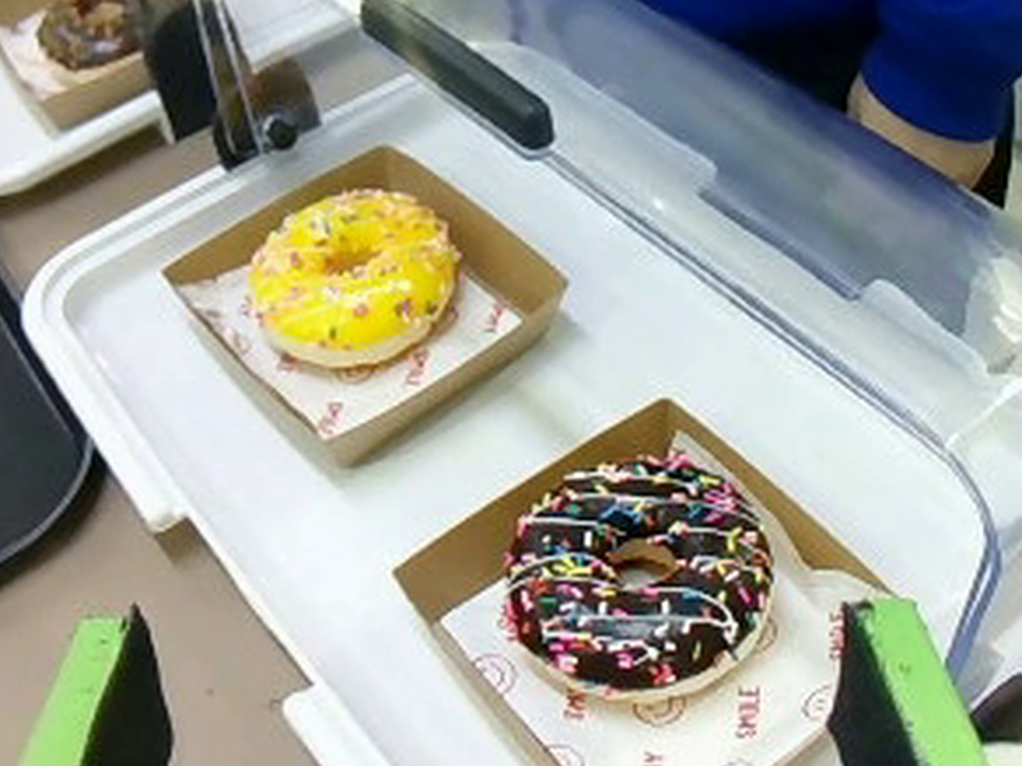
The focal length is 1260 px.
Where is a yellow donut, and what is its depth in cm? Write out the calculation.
Position in the image: (355, 278)
Edge pixels: (265, 324), (446, 234)
Span in the image = √((446 - 265)² + (324 - 234)²) = 202 px
Real span ≈ 9.1 cm
Distance = focal length · real span / span in the image = 1260 · 9.1 / 202 = 56.8 cm
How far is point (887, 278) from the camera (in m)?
0.34
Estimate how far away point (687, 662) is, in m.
0.41
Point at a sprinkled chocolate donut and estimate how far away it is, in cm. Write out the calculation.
Position in the image: (614, 638)
Edge pixels: (510, 588), (771, 566)
Span in the image = √((771 - 510)² + (588 - 566)²) = 262 px
Real span ≈ 9.1 cm
Distance = focal length · real span / span in the image = 1260 · 9.1 / 262 = 43.8 cm
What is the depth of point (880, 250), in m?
0.35
